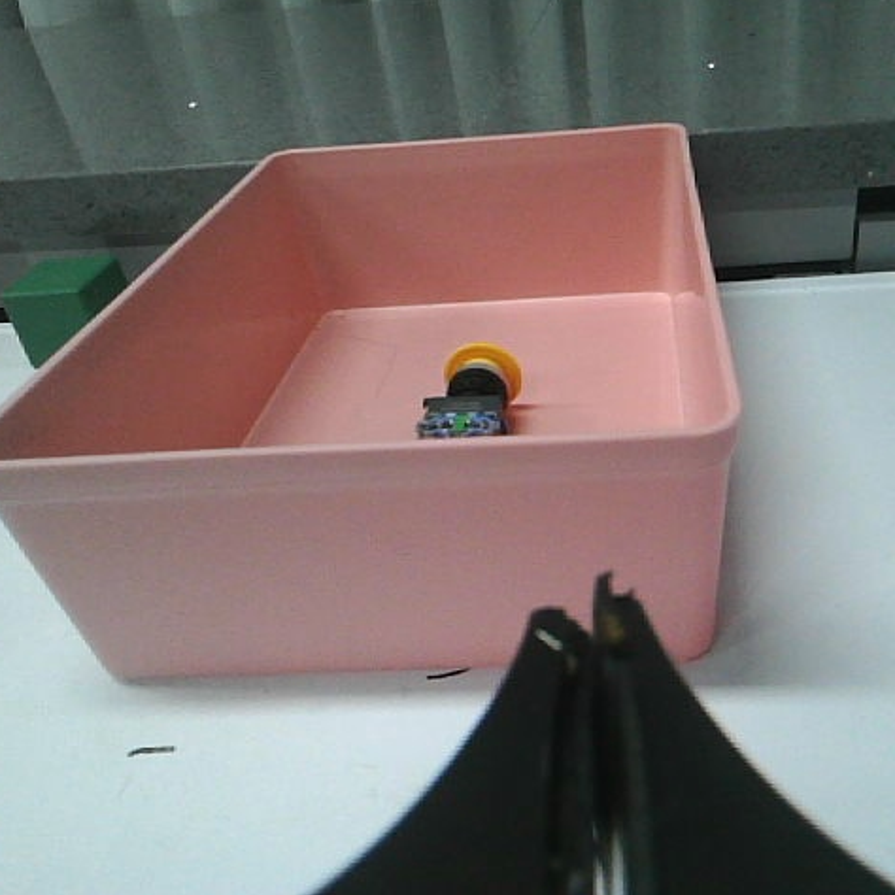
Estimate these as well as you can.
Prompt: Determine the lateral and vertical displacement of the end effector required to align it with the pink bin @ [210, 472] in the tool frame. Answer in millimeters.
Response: Left by 111mm, then down by 40mm.

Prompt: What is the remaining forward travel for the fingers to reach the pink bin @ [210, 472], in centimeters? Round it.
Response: 15cm.

